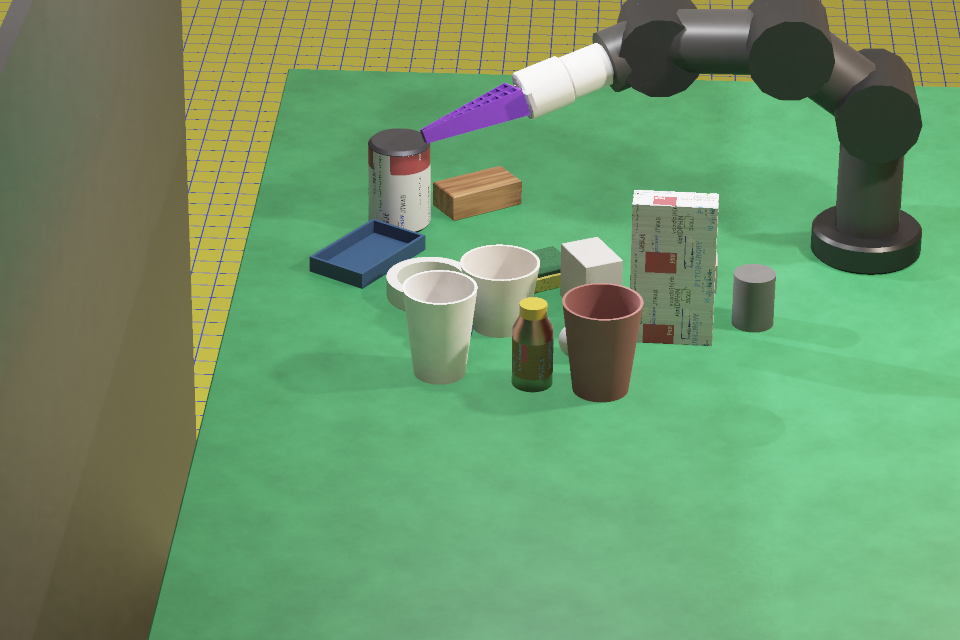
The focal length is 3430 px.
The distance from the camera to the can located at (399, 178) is 4.0 meters.
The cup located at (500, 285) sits 3.8 meters from the camera.
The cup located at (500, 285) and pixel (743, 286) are 0.3 meters apart.
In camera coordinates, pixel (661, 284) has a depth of 3.8 meters.
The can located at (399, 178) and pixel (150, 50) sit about 0.4 meters from each other.
